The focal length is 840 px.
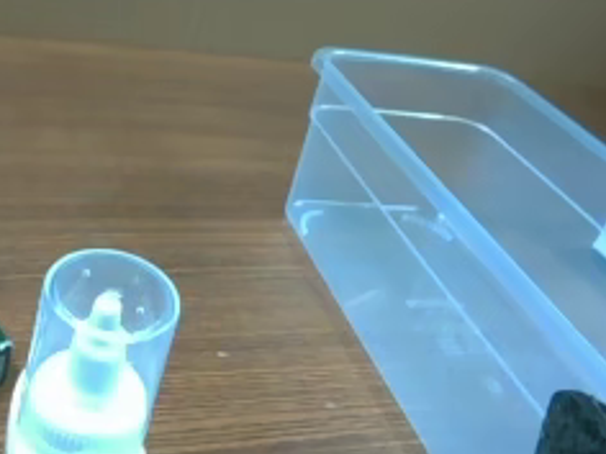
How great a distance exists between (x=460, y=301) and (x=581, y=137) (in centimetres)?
16.3

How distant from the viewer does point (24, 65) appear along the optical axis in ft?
1.821

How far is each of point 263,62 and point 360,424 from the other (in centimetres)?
38.1

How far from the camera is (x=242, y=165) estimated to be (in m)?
0.531

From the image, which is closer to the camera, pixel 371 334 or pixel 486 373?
pixel 486 373

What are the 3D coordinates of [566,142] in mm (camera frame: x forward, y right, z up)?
(476, 136, 47)

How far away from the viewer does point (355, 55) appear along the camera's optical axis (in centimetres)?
45.5

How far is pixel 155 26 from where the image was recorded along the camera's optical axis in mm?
630

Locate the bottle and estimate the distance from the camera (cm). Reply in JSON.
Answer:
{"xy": [83, 429], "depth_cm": 17.4}

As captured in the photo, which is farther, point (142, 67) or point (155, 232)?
point (142, 67)

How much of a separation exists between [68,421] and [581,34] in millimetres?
744

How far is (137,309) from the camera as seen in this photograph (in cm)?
18.1

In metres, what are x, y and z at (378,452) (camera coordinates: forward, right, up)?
(0.367, 0.028, -0.092)

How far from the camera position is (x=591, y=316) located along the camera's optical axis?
45.6cm

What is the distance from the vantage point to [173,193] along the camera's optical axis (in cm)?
48.1

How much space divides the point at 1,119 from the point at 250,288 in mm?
193

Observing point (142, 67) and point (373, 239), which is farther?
point (142, 67)

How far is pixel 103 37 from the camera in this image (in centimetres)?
61.8
